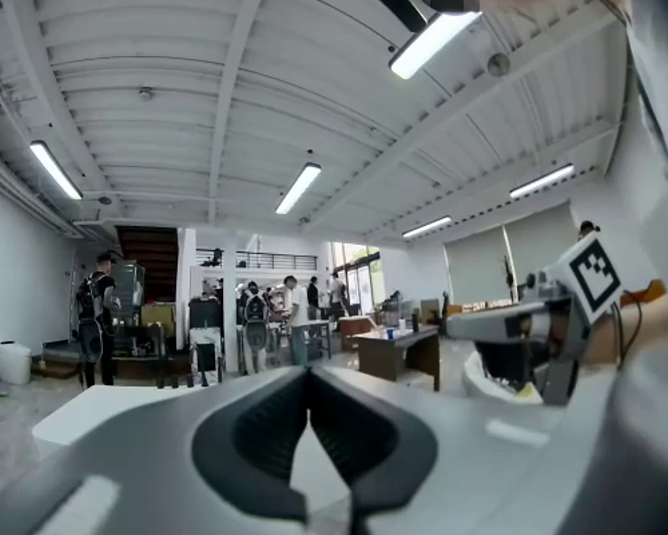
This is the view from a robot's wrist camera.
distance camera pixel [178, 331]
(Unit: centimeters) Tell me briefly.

In this image, the depth of pixel [178, 331] is roughly 269.9 centimeters.

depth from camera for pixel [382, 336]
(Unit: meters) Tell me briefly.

The camera sees pixel [382, 336] at a depth of 1.766 meters.

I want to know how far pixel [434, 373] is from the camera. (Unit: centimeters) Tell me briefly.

Seen from the camera, pixel [434, 373] lies at a depth of 193.6 centimeters.

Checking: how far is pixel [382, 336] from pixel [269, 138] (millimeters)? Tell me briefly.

The straight-line distance between pixel [382, 336] and pixel [269, 138] is 2286 millimeters.

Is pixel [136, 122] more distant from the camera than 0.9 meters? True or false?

True.

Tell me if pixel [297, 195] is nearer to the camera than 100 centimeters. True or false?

False.

